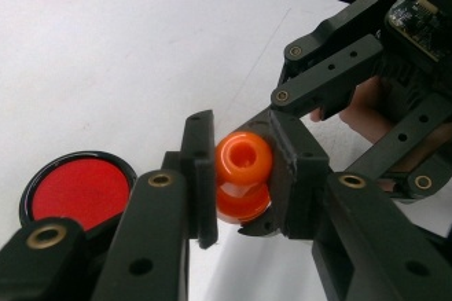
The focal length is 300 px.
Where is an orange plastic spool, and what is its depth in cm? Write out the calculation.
Location: (242, 150)
Opposite edges: (243, 132), (243, 221)
Size in pixels = 221 − 132 = 89 px
True size ≈ 3.1 cm
Depth = focal length × true size / size in pixels = 300 × 3.1 / 89 = 10.4 cm
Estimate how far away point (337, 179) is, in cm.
7.6
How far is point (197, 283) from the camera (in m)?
0.171
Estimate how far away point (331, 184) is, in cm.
7.4
